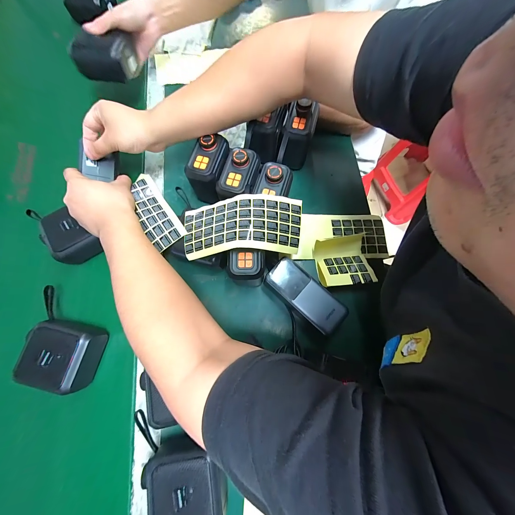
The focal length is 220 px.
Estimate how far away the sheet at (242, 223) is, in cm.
32.9
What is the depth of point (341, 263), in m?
0.37
